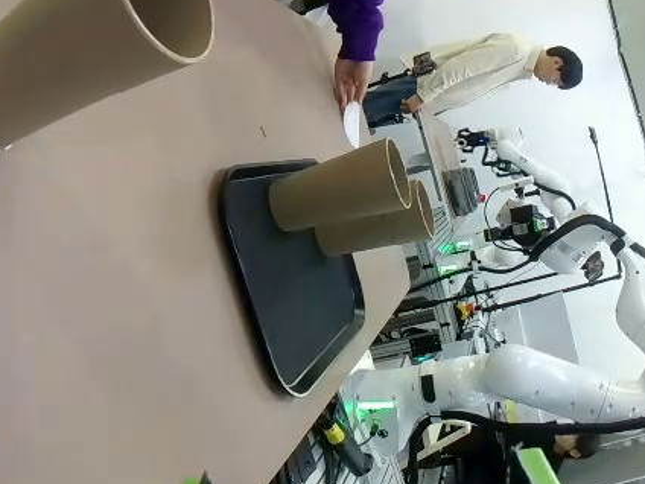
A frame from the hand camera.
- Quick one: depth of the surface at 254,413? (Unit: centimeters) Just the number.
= 52.3
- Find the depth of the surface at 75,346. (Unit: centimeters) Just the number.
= 32.8
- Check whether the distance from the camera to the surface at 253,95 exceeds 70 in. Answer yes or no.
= No.
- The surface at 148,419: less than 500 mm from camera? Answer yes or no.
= Yes.
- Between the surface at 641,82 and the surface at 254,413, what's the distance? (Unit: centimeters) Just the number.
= 415.5
